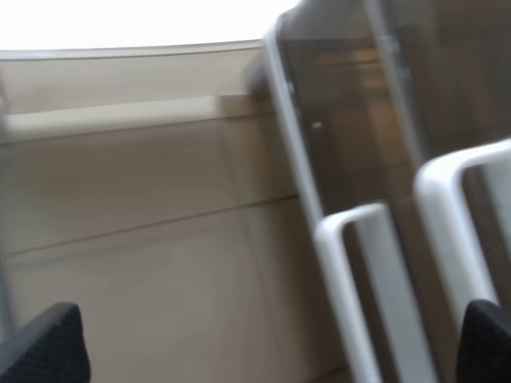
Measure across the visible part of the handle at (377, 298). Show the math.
True span ≈ 3.7 cm
Opposite edges: (333, 311), (412, 289)
Apparent span = sqrt((412 - 333)^2 + (311 - 289)^2) = 82 px
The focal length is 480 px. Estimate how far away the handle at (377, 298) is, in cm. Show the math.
Distance from the camera = focal length * true span / apparent span = 480 * 3.7 / 82 = 21.7 cm
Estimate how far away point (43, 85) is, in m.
0.272
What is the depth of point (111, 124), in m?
0.318
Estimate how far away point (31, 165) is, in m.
0.297
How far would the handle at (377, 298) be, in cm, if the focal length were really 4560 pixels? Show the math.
Distance from the camera = focal length * true span / apparent span = 4560 * 3.7 / 82 = 205.8 cm
